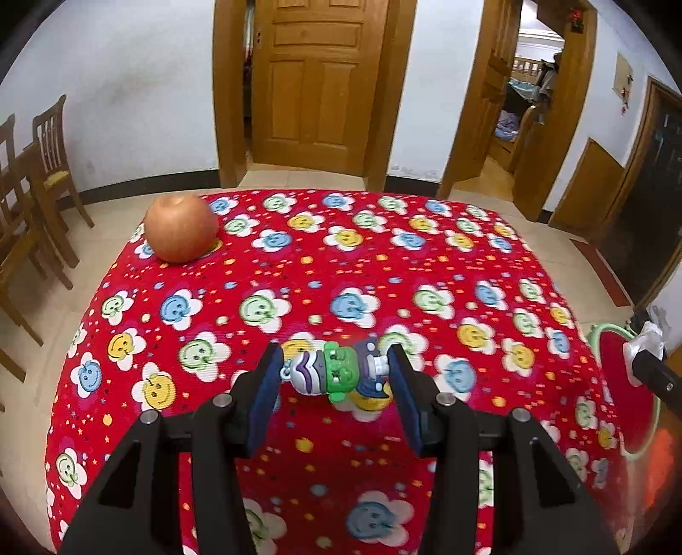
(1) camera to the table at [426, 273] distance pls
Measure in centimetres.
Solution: That's 24.7cm.
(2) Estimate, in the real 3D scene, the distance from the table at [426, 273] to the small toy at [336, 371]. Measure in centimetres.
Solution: About 17.2cm.
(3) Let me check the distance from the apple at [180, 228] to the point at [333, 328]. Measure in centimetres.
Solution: Close to 16.1cm.
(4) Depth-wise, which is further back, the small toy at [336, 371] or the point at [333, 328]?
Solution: The point at [333, 328] is deeper.
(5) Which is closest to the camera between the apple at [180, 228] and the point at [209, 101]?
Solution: The apple at [180, 228] sits closer.
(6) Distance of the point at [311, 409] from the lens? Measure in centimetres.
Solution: I'd estimate 15.2cm.
